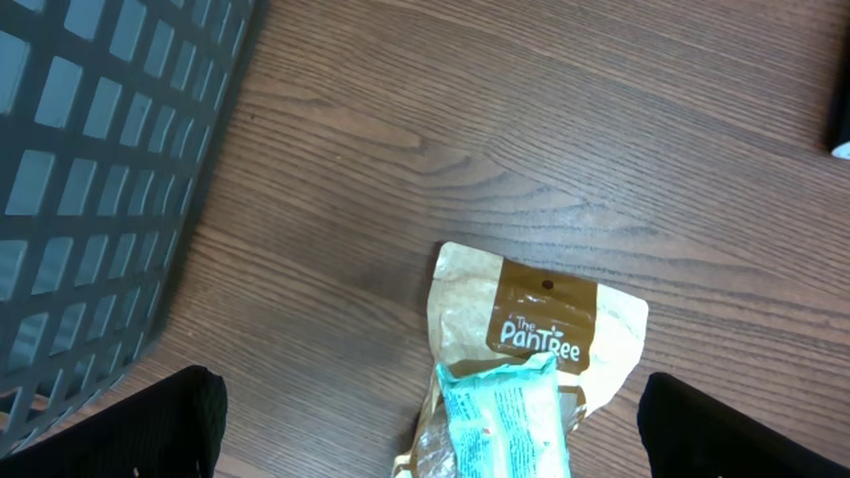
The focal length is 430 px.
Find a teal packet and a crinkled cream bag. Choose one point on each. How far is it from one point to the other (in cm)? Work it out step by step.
Teal packet: at (502, 409), depth ~ 26.6 cm
Crinkled cream bag: at (511, 311), depth ~ 28.3 cm
Difference in the image plane ~ 5.9 cm
Depth difference = 28.3 - 26.6 = 1.7 cm
Distance = sqrt(difference in the image plane**2 + depth difference**2) = sqrt(5.9**2 + 1.7**2) = 6.1 cm
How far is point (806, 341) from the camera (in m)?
0.311
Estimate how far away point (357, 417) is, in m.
0.327
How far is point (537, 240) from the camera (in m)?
0.318
